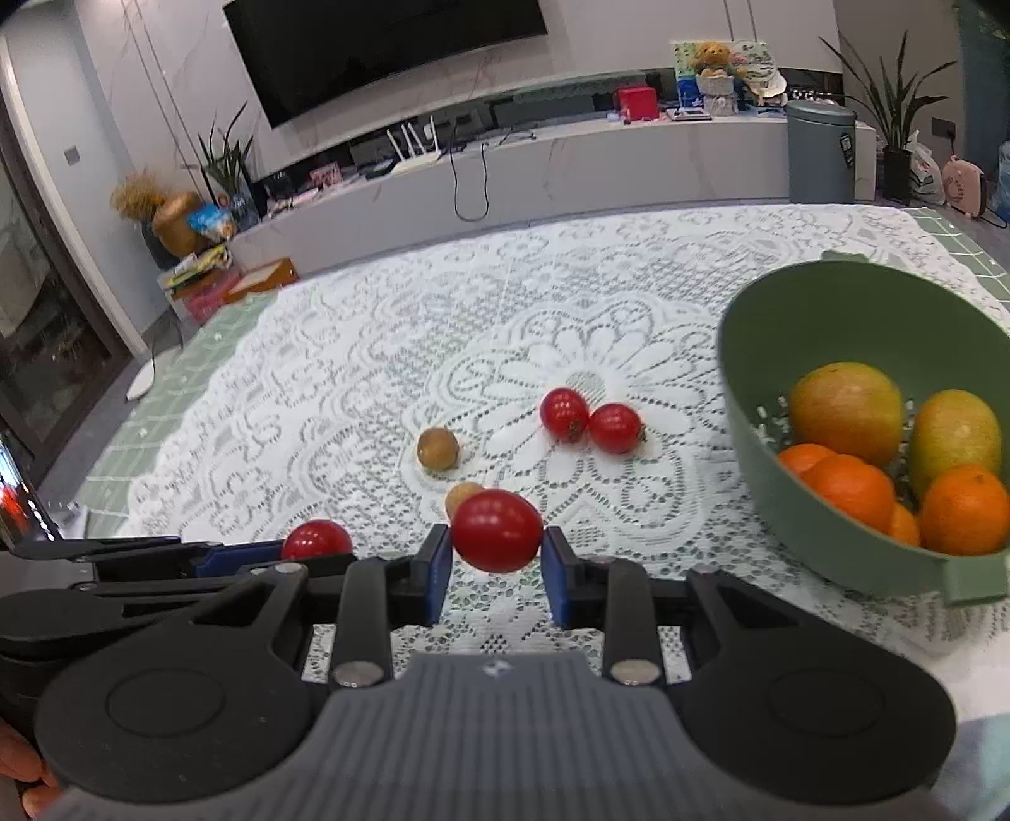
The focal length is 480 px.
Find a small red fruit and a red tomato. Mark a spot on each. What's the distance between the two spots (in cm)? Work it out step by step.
Small red fruit: at (562, 408), depth ≈ 27.8 cm
Red tomato: at (496, 528), depth ≈ 13.9 cm
Offset in the image plane ≈ 5.6 cm
Depth offset = 27.8 - 13.9 = 13.9 cm
Distance = sqrt(offset in the image plane^2 + depth offset^2) = sqrt(5.6^2 + 13.9^2) = 15.0 cm
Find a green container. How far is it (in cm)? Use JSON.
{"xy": [805, 317], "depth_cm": 23.2}
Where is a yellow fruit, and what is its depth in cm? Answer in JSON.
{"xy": [846, 406], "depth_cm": 18.2}
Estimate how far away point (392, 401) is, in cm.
36.9
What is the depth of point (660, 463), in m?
0.258
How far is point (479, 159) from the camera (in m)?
1.520
